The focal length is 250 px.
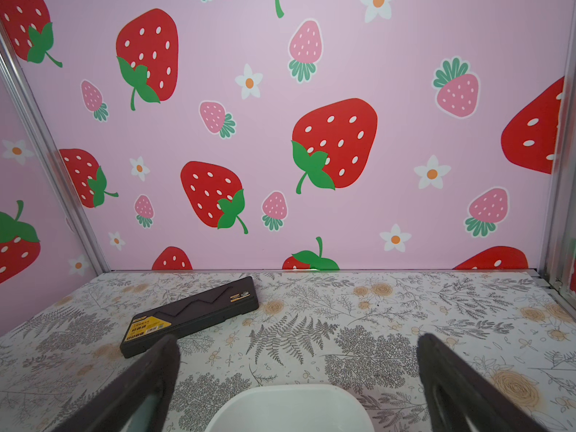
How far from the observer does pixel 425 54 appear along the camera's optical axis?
411 mm

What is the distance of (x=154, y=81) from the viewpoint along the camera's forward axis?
1.931 ft

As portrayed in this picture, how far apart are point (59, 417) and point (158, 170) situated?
490mm

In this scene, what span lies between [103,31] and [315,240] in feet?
2.232

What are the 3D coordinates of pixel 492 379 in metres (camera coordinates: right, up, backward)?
(0.251, -0.188, -0.293)

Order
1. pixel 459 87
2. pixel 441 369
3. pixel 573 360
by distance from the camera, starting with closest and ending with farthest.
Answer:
pixel 441 369
pixel 573 360
pixel 459 87

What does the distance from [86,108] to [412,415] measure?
3.027ft

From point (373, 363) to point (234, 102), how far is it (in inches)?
21.08

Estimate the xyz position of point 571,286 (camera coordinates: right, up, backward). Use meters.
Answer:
(0.514, -0.120, -0.422)

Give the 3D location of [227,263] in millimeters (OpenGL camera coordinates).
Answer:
(-170, -126, -707)

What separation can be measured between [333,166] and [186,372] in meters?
0.441

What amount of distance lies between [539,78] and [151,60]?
0.763 metres

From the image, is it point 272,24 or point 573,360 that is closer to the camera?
point 573,360

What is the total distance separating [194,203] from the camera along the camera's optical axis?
2.218ft

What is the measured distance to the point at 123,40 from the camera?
57.7cm

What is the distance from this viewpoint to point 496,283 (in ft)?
1.412

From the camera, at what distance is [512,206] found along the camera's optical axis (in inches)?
17.51

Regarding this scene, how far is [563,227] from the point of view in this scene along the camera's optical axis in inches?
16.00

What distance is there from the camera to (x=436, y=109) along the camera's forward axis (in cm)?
43.4

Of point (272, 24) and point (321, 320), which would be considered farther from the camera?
point (272, 24)

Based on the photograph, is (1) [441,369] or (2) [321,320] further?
(2) [321,320]

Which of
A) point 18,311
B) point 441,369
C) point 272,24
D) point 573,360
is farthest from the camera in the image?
point 18,311

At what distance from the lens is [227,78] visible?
53.4 cm
